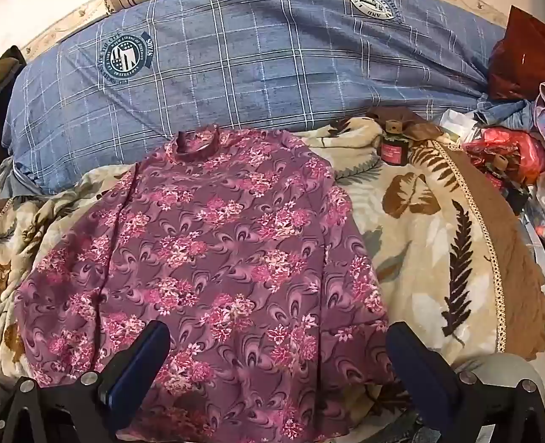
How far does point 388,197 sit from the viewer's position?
380 mm

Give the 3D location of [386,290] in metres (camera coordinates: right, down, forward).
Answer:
(0.134, 0.079, 0.278)

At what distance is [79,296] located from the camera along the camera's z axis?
10.56 inches

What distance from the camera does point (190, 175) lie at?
1.561ft

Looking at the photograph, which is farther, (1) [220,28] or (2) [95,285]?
(1) [220,28]

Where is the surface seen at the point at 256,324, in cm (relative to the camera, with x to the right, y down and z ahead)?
(-1.8, 11.0, 26.6)

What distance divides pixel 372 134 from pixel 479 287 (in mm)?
353

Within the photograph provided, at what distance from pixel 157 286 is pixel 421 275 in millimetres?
328

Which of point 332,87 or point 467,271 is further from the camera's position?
point 332,87

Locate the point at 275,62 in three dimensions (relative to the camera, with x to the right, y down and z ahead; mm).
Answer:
(4, -340, 481)

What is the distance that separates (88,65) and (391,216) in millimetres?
736

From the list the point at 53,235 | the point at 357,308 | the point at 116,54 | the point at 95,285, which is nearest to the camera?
the point at 357,308

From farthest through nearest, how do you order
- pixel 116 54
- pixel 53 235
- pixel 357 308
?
pixel 116 54 > pixel 53 235 > pixel 357 308

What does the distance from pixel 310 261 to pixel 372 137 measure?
13.52 inches

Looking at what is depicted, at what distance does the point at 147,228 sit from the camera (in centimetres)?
35.8

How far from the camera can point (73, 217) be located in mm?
410

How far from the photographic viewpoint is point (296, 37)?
461 mm

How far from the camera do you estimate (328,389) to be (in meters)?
0.192

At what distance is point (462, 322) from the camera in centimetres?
23.2

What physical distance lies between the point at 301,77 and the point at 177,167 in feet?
1.039

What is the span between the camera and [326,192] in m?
0.308

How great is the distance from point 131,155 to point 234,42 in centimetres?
34.3

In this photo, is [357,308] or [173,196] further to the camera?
[173,196]
